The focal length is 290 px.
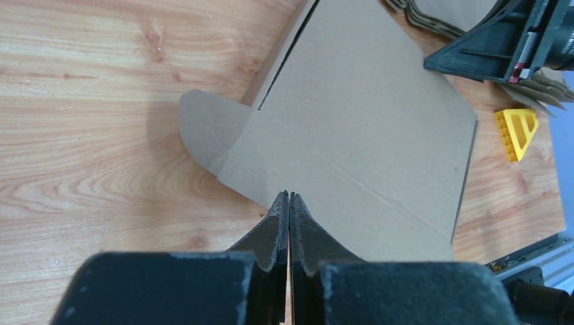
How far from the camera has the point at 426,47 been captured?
0.431 m

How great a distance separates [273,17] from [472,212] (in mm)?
401

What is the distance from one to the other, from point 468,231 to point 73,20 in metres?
0.527

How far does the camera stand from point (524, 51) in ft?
0.931

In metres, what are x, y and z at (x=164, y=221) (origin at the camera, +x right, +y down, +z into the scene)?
(-0.102, 0.045, 0.233)

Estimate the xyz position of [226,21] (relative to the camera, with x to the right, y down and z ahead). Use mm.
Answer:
(-63, -137, 277)

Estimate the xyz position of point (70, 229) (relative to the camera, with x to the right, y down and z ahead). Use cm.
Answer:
(-15.5, 4.5, 20.2)

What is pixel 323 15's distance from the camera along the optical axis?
0.258 metres

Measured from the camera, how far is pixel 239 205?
0.870 ft

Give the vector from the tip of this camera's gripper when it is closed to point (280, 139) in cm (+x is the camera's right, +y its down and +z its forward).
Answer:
(-0.8, -3.7, 7.3)

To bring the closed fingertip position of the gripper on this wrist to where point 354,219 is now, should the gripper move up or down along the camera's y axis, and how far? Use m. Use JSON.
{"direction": "down", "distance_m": 0.029}

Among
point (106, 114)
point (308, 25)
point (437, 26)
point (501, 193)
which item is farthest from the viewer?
point (501, 193)

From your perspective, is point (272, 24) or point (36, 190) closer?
point (36, 190)

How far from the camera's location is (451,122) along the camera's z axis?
33.8cm

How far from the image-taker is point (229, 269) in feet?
0.108

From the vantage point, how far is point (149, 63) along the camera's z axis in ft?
0.783

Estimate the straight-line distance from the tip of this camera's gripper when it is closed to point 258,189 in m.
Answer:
0.066

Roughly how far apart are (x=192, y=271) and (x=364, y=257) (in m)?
0.237

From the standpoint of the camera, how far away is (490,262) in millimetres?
462

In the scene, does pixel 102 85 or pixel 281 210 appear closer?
pixel 281 210

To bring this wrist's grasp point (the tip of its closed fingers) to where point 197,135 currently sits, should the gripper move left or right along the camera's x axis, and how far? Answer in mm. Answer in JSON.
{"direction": "left", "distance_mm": 64}

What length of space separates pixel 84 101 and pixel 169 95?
0.060 metres

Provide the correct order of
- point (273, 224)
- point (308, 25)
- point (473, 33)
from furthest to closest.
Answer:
point (473, 33) → point (308, 25) → point (273, 224)

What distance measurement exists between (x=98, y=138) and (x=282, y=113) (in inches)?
5.46

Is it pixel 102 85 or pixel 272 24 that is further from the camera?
pixel 272 24

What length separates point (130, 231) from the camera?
8.68 inches

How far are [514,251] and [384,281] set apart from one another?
617 mm
